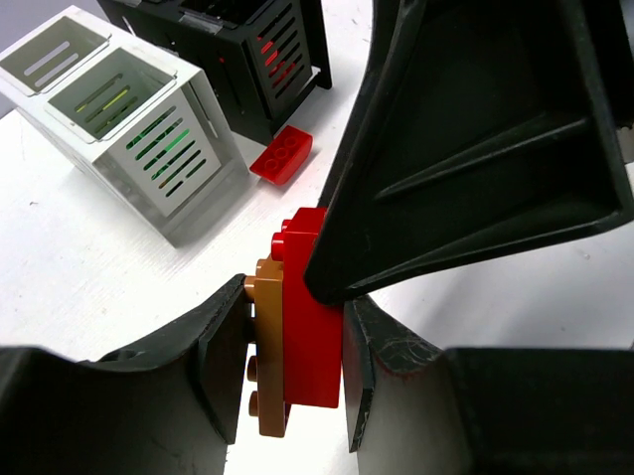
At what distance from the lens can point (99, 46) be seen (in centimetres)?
35.1

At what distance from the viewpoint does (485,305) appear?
0.308 metres

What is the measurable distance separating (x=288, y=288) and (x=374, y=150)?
50 mm

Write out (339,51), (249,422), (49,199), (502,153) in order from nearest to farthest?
(502,153), (249,422), (49,199), (339,51)

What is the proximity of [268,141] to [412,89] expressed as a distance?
32.7cm

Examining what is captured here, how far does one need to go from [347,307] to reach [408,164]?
0.042 metres

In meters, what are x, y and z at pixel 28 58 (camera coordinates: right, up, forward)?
(-0.264, 0.164, 0.349)

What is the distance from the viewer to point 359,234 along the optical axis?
10.6 centimetres

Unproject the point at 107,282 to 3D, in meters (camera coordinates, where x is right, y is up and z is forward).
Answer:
(-0.200, -0.043, 0.367)

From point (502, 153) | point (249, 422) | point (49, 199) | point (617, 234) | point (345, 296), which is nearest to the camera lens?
point (502, 153)

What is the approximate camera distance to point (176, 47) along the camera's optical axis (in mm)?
360

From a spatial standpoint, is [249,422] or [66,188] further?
[66,188]

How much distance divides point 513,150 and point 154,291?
1.104 ft

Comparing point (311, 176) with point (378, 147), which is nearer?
point (378, 147)

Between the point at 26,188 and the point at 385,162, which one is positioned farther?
the point at 26,188

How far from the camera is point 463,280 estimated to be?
32.0 cm

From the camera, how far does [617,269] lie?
1.006 ft

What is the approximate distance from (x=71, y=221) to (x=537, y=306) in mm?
452

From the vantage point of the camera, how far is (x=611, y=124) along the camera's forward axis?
0.262 ft

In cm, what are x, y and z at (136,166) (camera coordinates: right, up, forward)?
(-14.2, 5.6, 30.3)

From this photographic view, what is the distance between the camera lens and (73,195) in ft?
1.395

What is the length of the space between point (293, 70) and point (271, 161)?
96 mm

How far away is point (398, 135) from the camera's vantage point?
9.7 cm
